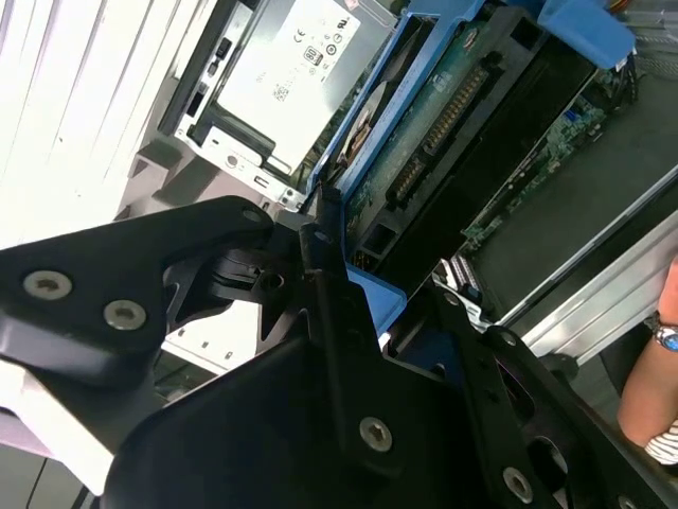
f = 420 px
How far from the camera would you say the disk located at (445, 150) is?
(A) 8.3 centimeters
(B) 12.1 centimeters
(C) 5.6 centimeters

B

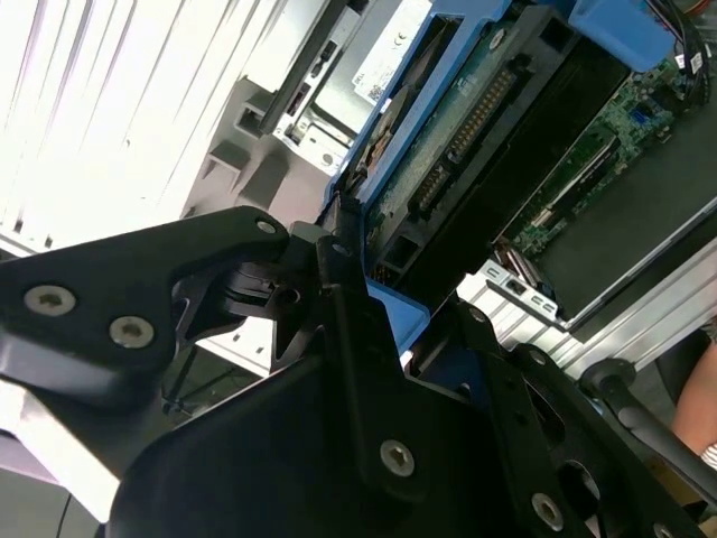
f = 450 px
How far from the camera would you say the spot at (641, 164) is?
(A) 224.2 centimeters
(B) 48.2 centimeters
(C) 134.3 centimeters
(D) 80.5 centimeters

B

